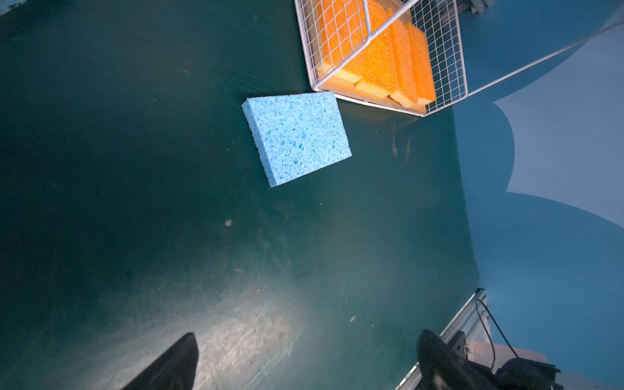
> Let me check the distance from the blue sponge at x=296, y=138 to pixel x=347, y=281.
The distance from the blue sponge at x=296, y=138 to pixel x=347, y=281 is 16.7 centimeters.
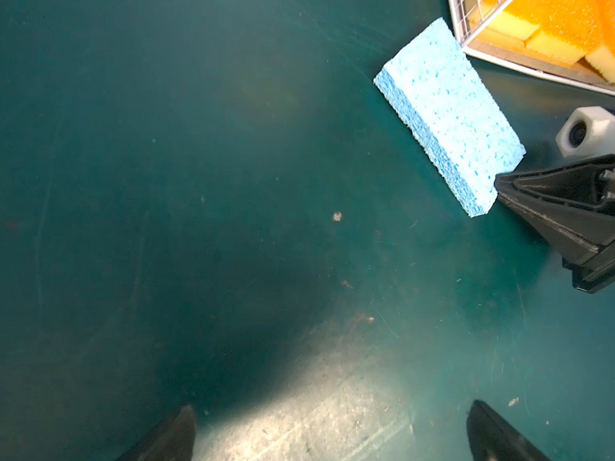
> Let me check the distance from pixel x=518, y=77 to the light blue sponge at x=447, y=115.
The distance from pixel x=518, y=77 to the light blue sponge at x=447, y=115 is 12.3 centimeters.
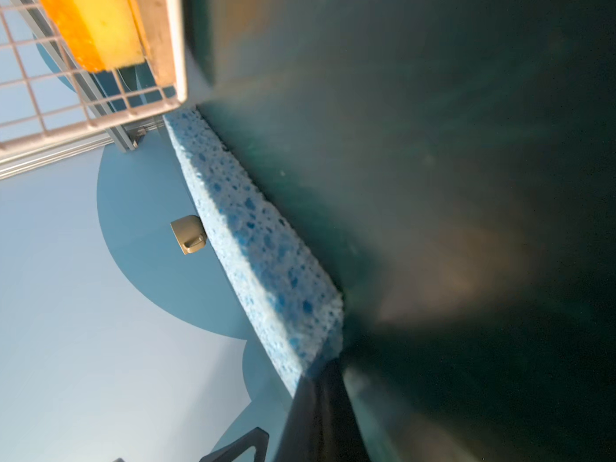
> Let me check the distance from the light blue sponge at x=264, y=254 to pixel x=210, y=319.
The distance from the light blue sponge at x=264, y=254 to pixel x=210, y=319 is 71.5 centimeters.
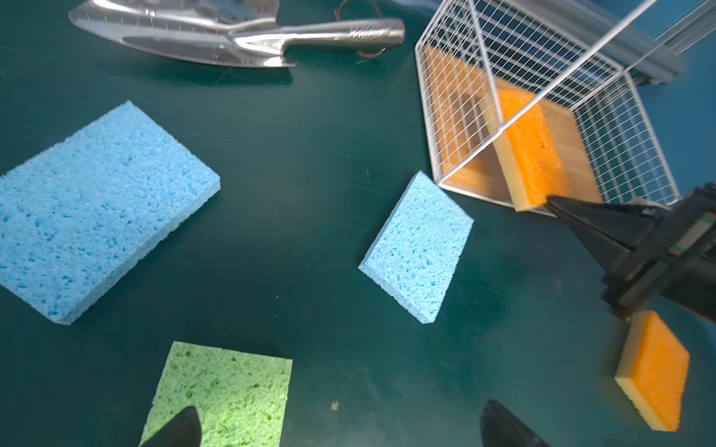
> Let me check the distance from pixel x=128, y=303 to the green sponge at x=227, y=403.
The distance from pixel x=128, y=303 to the green sponge at x=227, y=403 is 8.3 centimeters.
